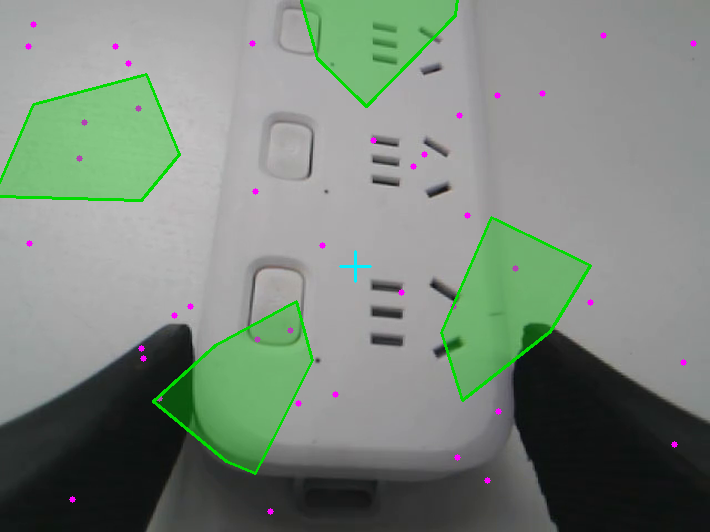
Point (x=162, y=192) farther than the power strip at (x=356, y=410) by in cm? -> Approximately 5.0 centimeters.
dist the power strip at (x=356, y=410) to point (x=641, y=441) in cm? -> Roughly 5.3 centimeters in a straight line.
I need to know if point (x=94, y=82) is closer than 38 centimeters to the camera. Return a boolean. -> True
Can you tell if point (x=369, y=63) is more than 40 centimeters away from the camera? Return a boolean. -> False
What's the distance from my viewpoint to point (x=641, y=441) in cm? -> The depth is 7.3 centimeters.
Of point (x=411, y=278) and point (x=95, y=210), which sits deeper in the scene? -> Point (x=95, y=210), it's more distant.
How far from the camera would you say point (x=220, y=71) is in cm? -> The depth is 18.4 centimeters.
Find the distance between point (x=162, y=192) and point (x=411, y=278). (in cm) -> Around 8.0 centimeters, point to point.
